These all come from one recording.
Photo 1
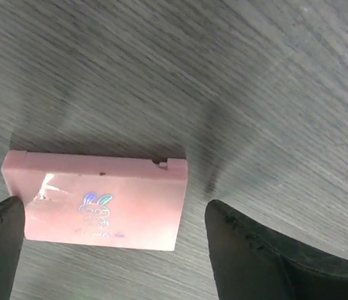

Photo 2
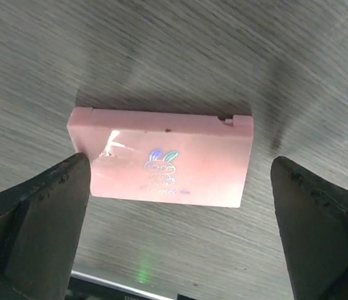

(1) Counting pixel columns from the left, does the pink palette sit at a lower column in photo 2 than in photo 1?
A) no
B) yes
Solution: A) no
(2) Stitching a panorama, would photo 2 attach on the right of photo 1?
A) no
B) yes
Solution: A) no
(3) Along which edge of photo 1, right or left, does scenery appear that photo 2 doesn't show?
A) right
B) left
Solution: A) right
